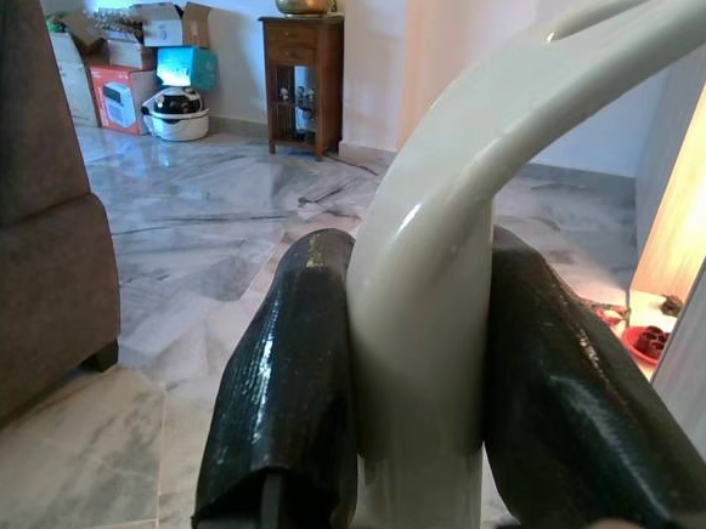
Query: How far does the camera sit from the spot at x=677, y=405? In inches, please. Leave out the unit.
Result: 32.4
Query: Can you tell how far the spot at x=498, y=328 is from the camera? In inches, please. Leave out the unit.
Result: 2.6
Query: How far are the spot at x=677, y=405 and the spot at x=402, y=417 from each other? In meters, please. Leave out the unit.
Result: 0.946
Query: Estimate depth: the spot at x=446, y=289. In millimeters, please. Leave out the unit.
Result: 60
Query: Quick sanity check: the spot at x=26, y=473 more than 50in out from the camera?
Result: no
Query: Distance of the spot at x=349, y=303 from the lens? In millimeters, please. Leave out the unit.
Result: 70
